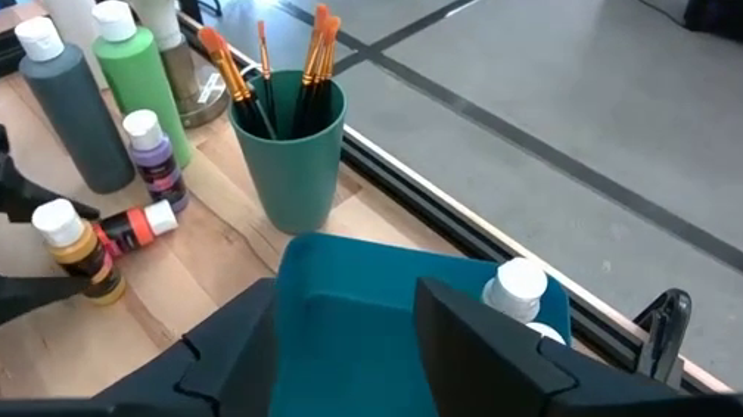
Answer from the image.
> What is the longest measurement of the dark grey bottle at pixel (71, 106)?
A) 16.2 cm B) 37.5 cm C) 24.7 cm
A
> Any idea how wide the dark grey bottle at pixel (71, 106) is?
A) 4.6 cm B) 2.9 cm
A
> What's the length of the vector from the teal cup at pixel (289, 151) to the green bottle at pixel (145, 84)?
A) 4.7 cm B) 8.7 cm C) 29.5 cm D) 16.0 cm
D
